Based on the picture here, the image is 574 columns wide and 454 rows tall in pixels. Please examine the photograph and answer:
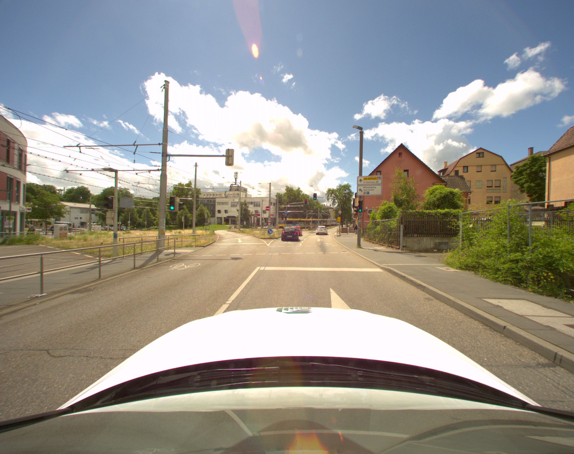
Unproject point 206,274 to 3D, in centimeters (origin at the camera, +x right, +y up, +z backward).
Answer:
(-273, -154, -691)

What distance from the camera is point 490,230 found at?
6152 mm

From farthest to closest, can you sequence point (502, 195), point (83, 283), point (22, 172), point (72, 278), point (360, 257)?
1. point (502, 195)
2. point (22, 172)
3. point (360, 257)
4. point (72, 278)
5. point (83, 283)

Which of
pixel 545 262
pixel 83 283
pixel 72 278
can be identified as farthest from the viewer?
pixel 72 278

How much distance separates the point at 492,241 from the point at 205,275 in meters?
8.62

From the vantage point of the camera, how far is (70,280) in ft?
20.3

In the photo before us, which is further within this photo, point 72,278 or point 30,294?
point 72,278

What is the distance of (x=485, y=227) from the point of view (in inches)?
246

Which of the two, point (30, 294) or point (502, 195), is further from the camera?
point (502, 195)

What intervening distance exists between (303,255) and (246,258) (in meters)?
2.92

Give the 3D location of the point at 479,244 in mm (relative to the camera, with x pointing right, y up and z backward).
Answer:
(6326, -633, -7192)

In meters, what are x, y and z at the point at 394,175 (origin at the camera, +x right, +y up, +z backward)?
(10.16, 4.83, -21.04)

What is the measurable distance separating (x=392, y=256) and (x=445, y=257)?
7.11 feet

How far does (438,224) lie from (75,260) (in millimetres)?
18874

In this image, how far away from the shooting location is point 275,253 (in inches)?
474

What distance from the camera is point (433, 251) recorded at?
1266 cm

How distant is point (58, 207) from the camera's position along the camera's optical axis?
3902cm

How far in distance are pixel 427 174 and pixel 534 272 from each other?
24.1 metres

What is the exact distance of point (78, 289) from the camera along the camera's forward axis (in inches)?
205

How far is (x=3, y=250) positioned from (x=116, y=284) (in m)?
14.0

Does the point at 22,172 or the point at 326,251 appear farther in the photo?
the point at 22,172

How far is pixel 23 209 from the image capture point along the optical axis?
89.6 feet

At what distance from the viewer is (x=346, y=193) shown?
184ft
